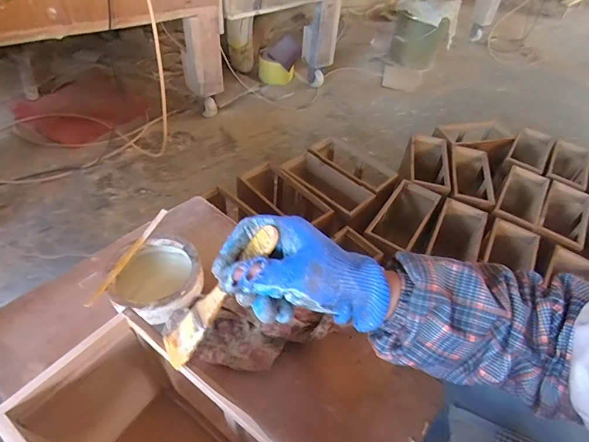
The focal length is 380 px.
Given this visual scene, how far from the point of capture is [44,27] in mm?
1062

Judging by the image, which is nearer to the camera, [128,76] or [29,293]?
[29,293]

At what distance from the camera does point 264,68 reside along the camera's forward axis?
1812 millimetres

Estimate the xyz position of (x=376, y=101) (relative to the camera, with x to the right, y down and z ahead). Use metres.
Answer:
(0.399, -0.579, 1.791)

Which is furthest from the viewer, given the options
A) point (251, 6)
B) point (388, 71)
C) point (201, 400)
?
point (388, 71)

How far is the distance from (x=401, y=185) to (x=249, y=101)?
0.86m

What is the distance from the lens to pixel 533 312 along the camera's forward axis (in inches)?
12.72

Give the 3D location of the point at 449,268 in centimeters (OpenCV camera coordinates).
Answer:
(14.0, 4.3, 32.9)

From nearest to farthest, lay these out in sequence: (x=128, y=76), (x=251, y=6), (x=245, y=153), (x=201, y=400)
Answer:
(x=201, y=400) → (x=251, y=6) → (x=245, y=153) → (x=128, y=76)

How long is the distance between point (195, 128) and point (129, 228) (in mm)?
548

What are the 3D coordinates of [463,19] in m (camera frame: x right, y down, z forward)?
(0.944, -1.119, 2.031)

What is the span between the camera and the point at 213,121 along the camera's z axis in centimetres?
159.7

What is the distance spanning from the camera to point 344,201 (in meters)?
1.17

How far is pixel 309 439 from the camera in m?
0.49

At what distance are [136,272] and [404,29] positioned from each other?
77.94 inches

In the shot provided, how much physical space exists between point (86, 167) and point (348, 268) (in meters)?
1.34

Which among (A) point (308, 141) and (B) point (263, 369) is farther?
(A) point (308, 141)

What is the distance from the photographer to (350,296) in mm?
312

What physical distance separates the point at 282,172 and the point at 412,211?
0.43 m

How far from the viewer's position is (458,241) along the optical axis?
1152mm

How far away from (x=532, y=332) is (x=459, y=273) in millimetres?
79

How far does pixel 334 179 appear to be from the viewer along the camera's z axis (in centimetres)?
116.0

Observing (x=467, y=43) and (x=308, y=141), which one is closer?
(x=308, y=141)
